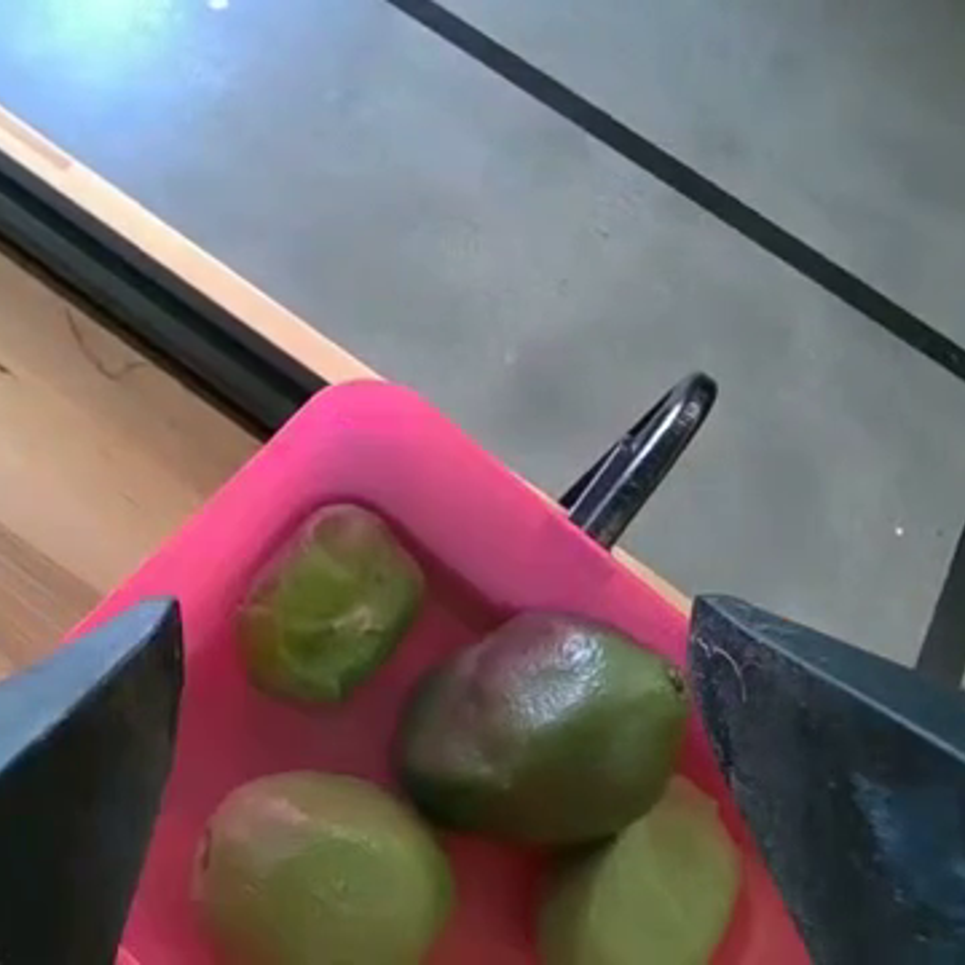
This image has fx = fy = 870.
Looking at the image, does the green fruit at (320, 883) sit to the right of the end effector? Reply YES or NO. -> NO
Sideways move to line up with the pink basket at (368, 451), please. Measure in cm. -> left by 1.1
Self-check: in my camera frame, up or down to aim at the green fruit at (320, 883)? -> down
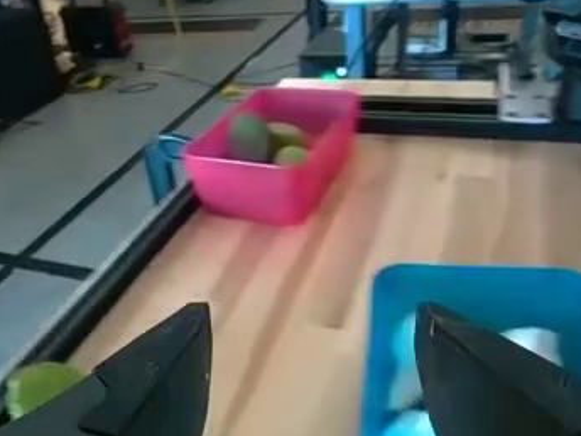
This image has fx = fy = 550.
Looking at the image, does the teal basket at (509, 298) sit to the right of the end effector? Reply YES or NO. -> YES
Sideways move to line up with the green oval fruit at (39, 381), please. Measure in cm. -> left by 15.0
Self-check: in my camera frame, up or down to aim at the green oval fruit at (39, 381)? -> down
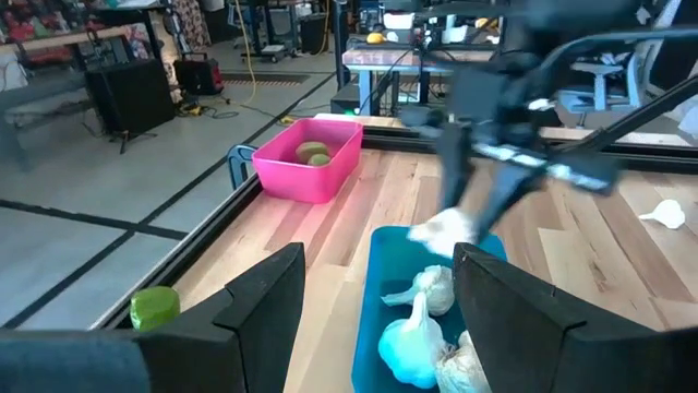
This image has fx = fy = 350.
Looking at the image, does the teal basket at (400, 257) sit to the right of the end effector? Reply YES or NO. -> YES
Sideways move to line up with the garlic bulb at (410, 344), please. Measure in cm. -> right by 3.5
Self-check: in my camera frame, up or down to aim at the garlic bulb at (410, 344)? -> down
